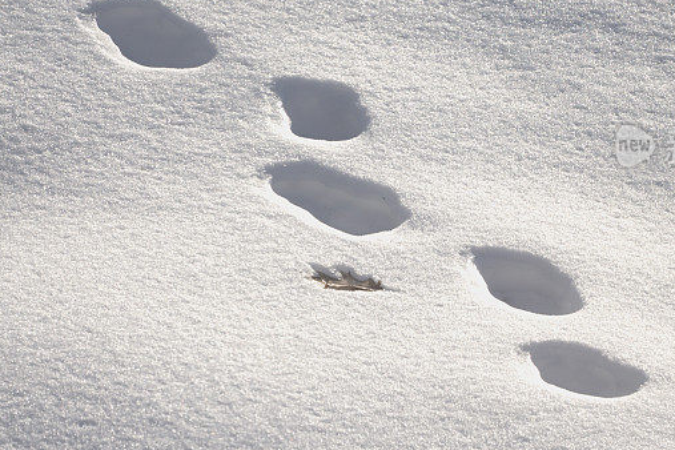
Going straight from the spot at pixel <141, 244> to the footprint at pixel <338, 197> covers 0.17 m.
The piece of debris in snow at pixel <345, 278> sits 1.17 m from the camera.
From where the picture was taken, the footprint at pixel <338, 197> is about 1.24 m away.
